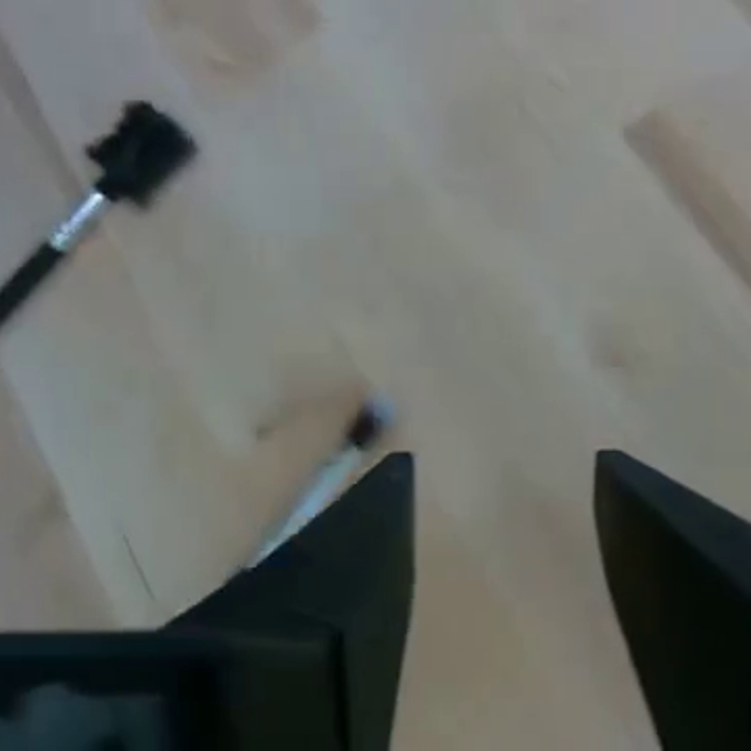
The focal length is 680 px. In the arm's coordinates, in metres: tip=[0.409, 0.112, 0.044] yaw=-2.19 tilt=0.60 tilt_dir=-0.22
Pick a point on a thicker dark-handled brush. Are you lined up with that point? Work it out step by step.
Thicker dark-handled brush: pixel (138, 155)
Going straight down, the gripper lands at: (554, 490)
Error right in the picture ≈ -0.113 m
Error up in the picture ≈ 0.094 m
Picture right, in the arm's axes = (cos(yaw), sin(yaw)) = (cos(-2.19), sin(-2.19)) = (-0.580, -0.814)
Picture up, in the arm's axes = (-sin(yaw), cos(yaw)) = (0.814, -0.580)
Move = error right × picture right + error up × picture up = -0.113 × (-0.580, -0.814) + 0.094 × (0.814, -0.580) = (0.142, 0.037) m
Target = tip + move = (0.409, 0.112) + (0.142, 0.037) = (0.551, 0.149) m
Length of the move = √(0.142² + 0.037²) = 0.147 m
Lined up (within 0.02 m)? 0.147 ≥ 0.02, so no
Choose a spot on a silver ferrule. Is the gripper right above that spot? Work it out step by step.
Silver ferrule: pixel (74, 228)
Going straight down, the gripper lands at: (554, 490)
Error right in the picture ≈ -0.136 m
Error up in the picture ≈ 0.075 m
Picture right, in the arm's axes = (cos(yaw), sin(yaw)) = (cos(-2.19), sin(-2.19)) = (-0.580, -0.814)
Picture up, in the arm's axes = (-sin(yaw), cos(yaw)) = (0.814, -0.580)
Move = error right × picture right + error up × picture up = -0.136 × (-0.580, -0.814) + 0.075 × (0.814, -0.580) = (0.140, 0.067) m
Target = tip + move = (0.409, 0.112) + (0.140, 0.067) = (0.549, 0.179) m
Length of the move = √(0.140² + 0.067²) = 0.155 m
Lined up (within 0.02 m)? 0.155 ≥ 0.02, so no
